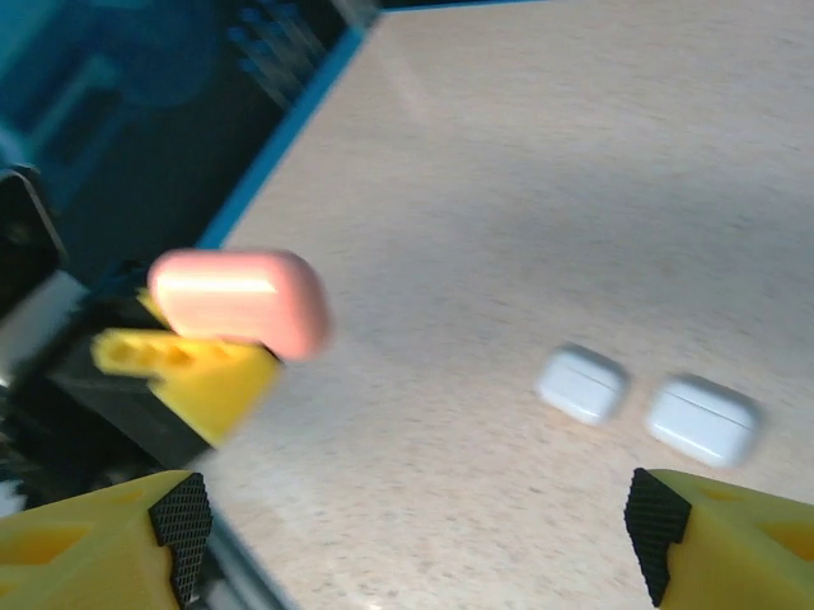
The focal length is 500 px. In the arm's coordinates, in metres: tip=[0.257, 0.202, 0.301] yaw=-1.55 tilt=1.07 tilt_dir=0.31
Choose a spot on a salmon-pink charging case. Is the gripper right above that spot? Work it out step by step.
Salmon-pink charging case: pixel (249, 298)
Spot straight below the gripper: (627, 570)
Error right in the picture ~ -0.064 m
Error up in the picture ~ 0.067 m
Picture right, in the arm's axes = (cos(yaw), sin(yaw)) = (cos(-1.55), sin(-1.55)) = (0.021, -1.000)
Picture up, in the arm's axes = (-sin(yaw), cos(yaw)) = (1.000, 0.021)
Move = error right * picture right + error up * picture up = -0.064 * (0.021, -1.000) + 0.067 * (1.000, 0.021) = (0.066, 0.065) m
New position = tip + move = (0.257, 0.202) + (0.066, 0.065) = (0.323, 0.267) m
Length of the move = sqrt(0.066**2 + 0.065**2) = 0.093 m
Lined up (within 0.02 m)? 0.093 >= 0.02, so no
